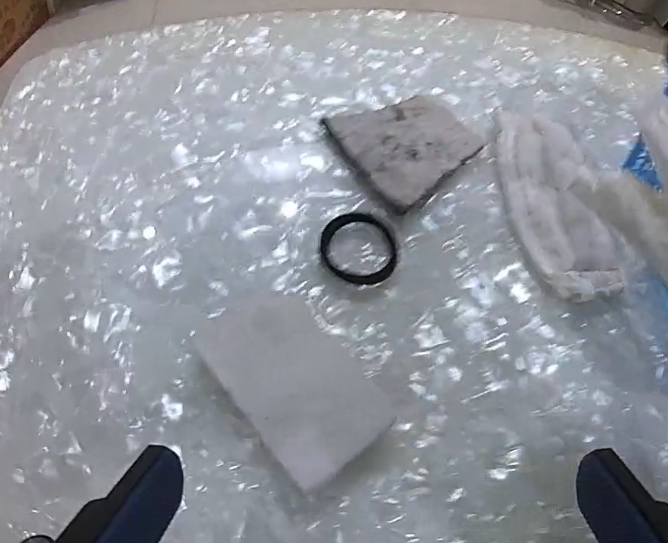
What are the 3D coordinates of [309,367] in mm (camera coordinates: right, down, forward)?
(-12, 45, 217)

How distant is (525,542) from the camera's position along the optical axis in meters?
0.20

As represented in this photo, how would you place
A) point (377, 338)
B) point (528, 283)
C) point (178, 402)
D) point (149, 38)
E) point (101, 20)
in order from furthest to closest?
1. point (101, 20)
2. point (149, 38)
3. point (528, 283)
4. point (377, 338)
5. point (178, 402)

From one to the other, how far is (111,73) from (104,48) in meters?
0.05

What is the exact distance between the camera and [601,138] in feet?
1.17

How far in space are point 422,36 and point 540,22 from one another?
125.3 cm

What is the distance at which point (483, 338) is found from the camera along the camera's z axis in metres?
0.25

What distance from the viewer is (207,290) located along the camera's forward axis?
10.07 inches

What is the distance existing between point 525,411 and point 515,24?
1.393 ft

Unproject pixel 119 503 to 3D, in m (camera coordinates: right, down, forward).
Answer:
(-0.045, 0.045, 0.079)

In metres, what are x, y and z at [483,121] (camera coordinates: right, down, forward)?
(0.117, -0.121, 0.346)

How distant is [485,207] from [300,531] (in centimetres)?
22.9

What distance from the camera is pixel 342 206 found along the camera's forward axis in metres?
0.29

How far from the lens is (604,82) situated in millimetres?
407

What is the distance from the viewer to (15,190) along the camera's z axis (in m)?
0.28

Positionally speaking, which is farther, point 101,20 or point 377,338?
point 101,20

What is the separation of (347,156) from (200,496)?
221mm

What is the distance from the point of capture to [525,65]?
1.304 ft

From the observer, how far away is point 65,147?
305mm

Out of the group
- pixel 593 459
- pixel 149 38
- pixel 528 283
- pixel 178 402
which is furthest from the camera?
pixel 149 38

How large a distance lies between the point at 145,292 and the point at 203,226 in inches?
2.13

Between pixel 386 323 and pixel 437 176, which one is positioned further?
pixel 437 176
